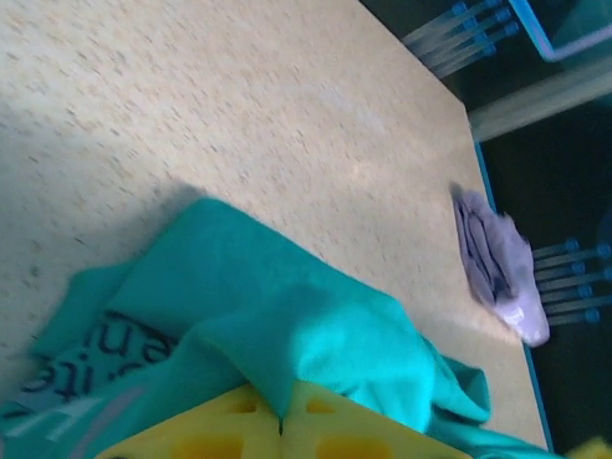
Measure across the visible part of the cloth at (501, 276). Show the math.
Physical span ≈ 18.0 cm
Opposite edges: (483, 197), (514, 329)
Span in the image = √((514 − 483)² + (329 − 197)²) = 136 px
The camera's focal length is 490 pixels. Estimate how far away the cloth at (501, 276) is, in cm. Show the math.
Distance = focal length × physical span ÷ span in the image = 490 × 18.0 ÷ 136 = 64.9 cm
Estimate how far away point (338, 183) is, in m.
0.435
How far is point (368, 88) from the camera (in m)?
0.548
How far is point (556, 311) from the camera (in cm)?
74.8
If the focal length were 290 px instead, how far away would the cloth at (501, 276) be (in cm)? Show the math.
Distance = focal length × physical span ÷ span in the image = 290 × 18.0 ÷ 136 = 38.4 cm
